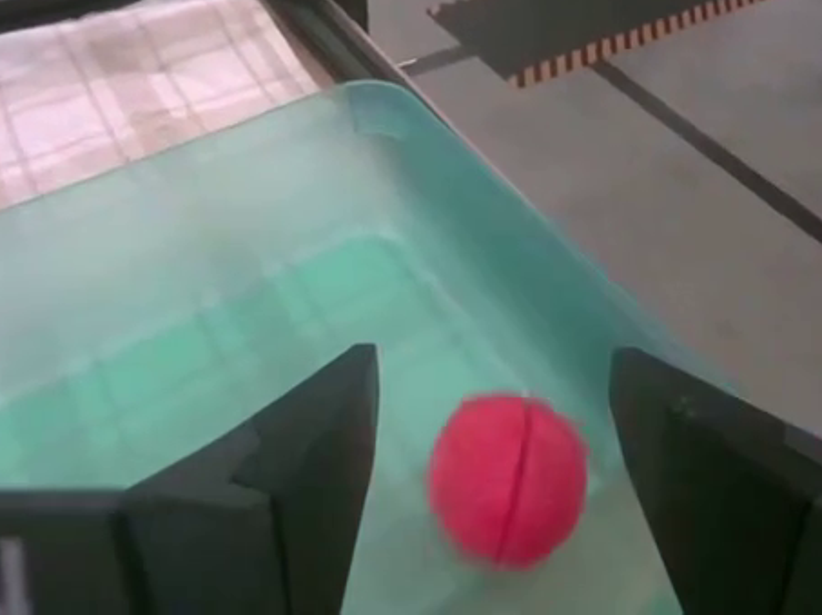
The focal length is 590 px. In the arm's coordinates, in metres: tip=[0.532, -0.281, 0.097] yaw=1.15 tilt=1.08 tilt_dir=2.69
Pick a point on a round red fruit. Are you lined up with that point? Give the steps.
Round red fruit: pixel (510, 479)
Where the gripper would land if lowered straight down: (458, 508)
Offset right in the picture ~ 0.013 m
Offset up in the picture ~ 0.005 m
Picture right, in the arm's axes = (cos(yaw), sin(yaw)) = (cos(1.15), sin(1.15)) = (0.408, 0.913)
Picture up, in the arm's axes = (-sin(yaw), cos(yaw)) = (-0.913, 0.408)
Move = offset right * picture right + offset up * picture up = 0.013 * (0.408, 0.913) + 0.005 * (-0.913, 0.408) = (0.001, 0.014) m
Goal = tip + move = (0.532, -0.281) + (0.001, 0.014) = (0.533, -0.267) m
Length of the move = sqrt(0.001**2 + 0.014**2) = 0.014 m
Lined up (within 0.02 m)? 0.014 < 0.02, so yes
